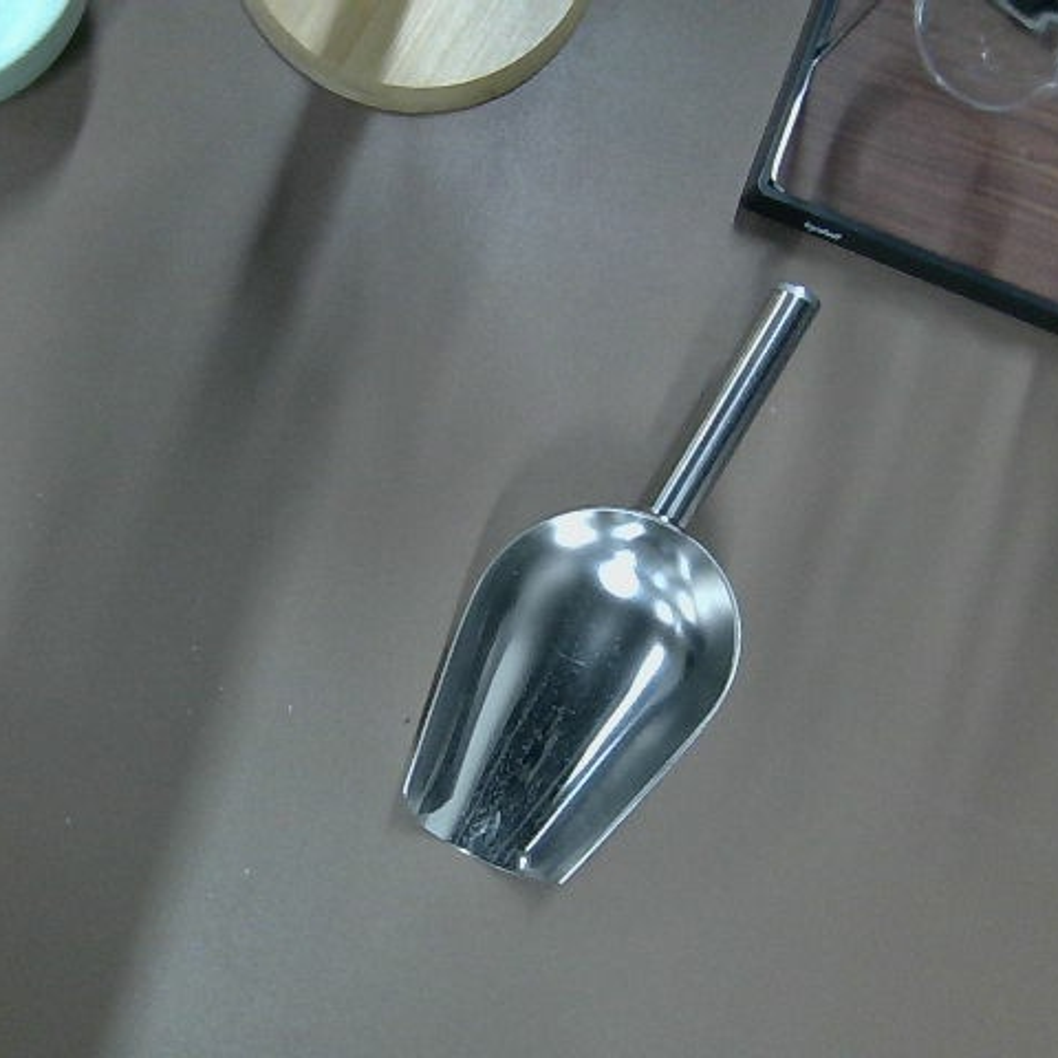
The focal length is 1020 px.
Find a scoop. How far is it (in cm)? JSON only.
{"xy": [583, 686], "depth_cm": 37.7}
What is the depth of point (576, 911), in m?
0.398
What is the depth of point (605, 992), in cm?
39.7
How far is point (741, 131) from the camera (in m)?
0.413
